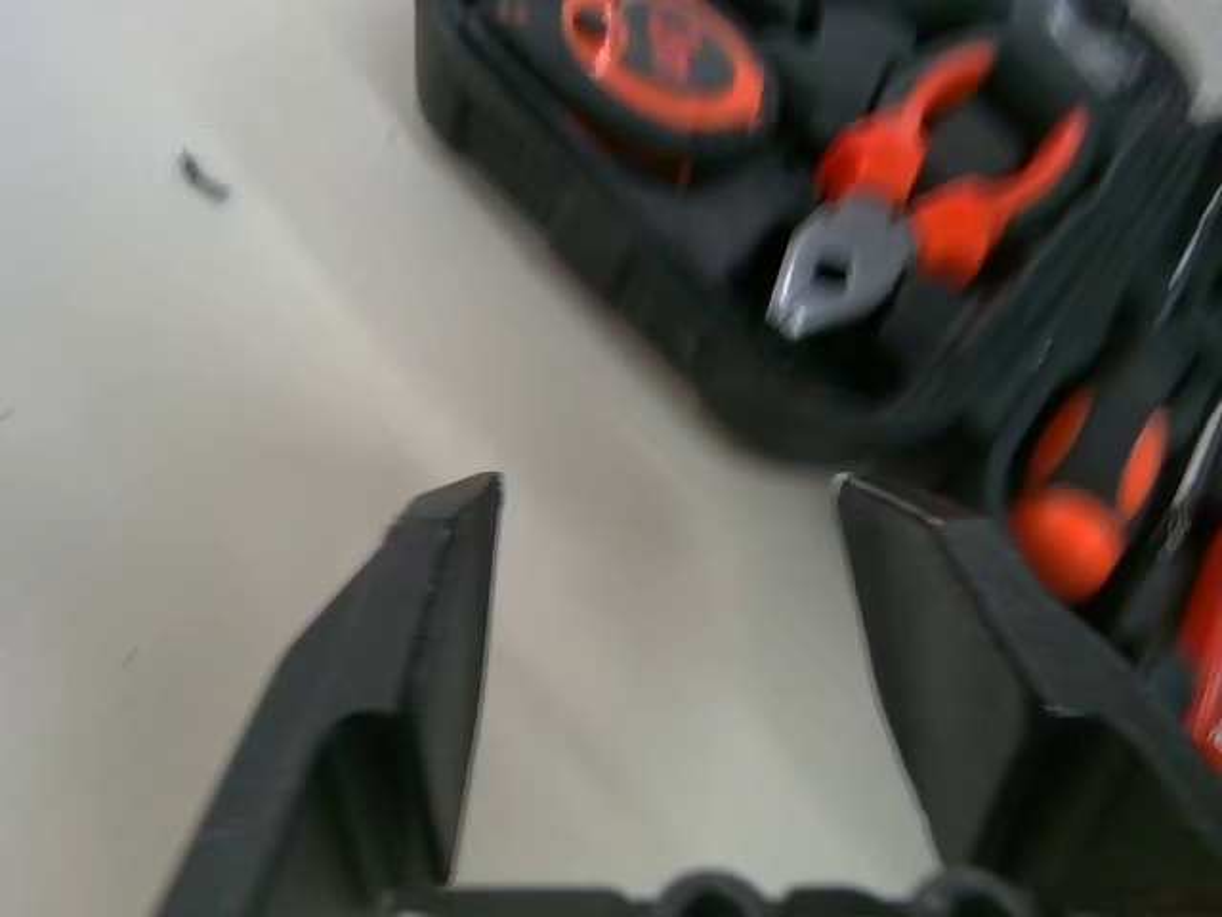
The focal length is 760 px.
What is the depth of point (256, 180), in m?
0.142
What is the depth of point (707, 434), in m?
0.149
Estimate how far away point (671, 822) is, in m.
0.114
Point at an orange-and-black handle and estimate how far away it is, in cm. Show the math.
Pixel: (1096, 463)
Endpoints: (1041, 436), (1154, 492)
Span in the image = √((1154 − 1041)² + (492 − 436)²) = 126 px
Actual span ≈ 2.4 cm
Distance from the camera = focal length × actual span ÷ span in the image = 760 × 2.4 ÷ 126 = 14.5 cm
